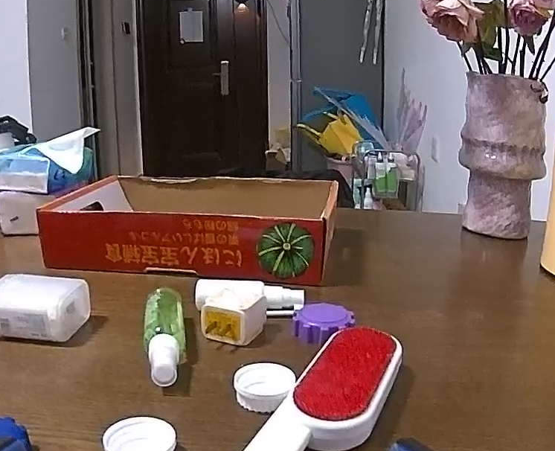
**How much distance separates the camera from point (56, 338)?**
424mm.

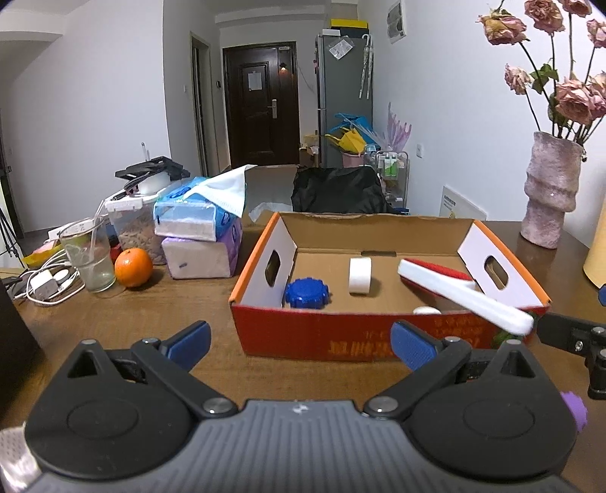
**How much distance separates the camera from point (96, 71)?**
1778mm.

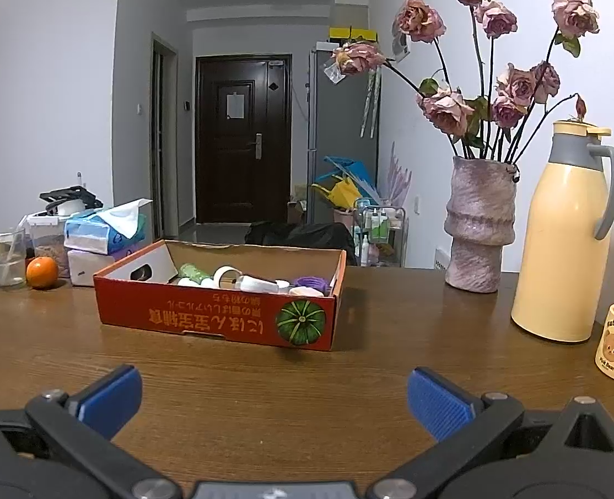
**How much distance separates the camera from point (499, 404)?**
83mm.

